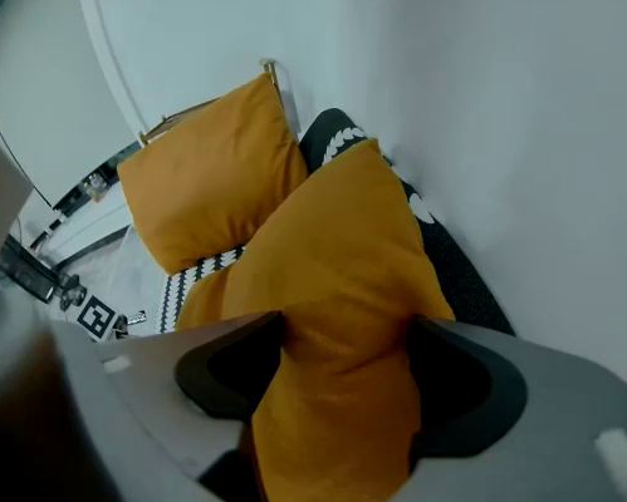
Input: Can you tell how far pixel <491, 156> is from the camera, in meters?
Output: 0.087
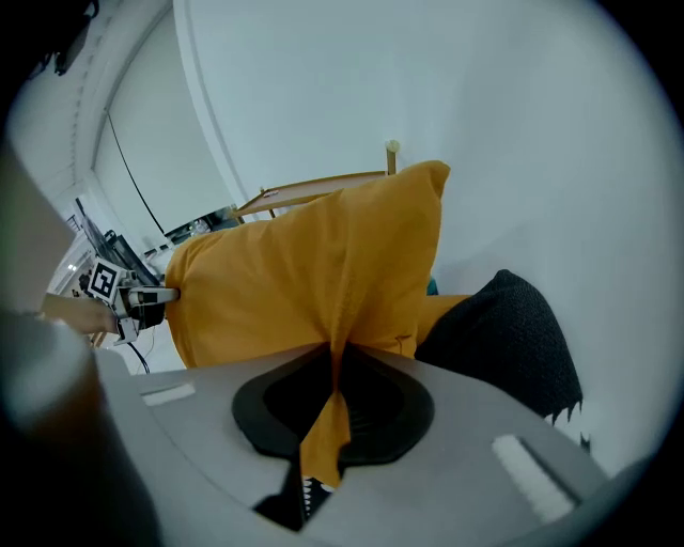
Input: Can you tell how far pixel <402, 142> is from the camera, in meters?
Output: 0.554
